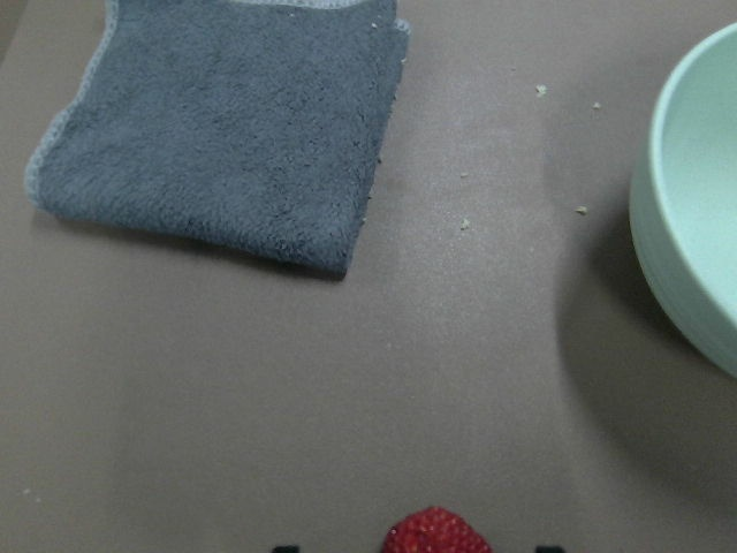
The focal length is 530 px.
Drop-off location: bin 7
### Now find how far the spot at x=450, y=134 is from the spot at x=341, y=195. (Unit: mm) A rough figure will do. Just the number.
58

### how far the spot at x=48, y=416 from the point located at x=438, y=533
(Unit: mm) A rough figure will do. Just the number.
133

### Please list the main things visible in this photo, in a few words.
Grey cloth, pale green rounded container, red textured object, small crumbs

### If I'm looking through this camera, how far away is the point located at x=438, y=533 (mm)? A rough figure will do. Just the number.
145

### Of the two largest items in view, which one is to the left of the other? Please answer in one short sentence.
The grey cloth is to the left of the pale green rounded container.

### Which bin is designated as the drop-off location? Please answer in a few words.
Bin 7

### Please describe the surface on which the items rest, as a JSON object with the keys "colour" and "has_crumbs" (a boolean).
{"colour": "greyish brown", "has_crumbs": true}

